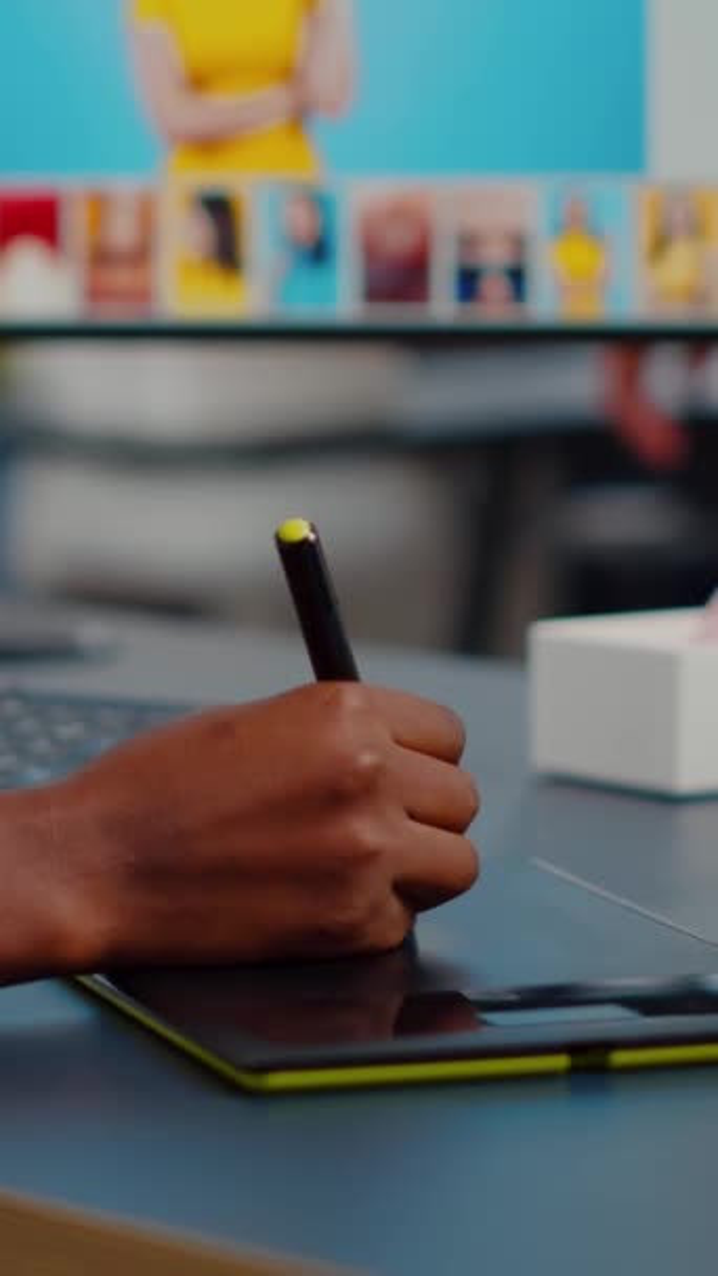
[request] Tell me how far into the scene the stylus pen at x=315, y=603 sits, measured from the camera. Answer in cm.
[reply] ~93 cm
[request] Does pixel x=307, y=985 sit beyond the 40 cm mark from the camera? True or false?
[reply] true
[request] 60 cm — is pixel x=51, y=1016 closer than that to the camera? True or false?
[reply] false
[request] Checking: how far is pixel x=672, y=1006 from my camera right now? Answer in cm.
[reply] ~85 cm
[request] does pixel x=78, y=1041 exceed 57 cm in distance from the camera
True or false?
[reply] true
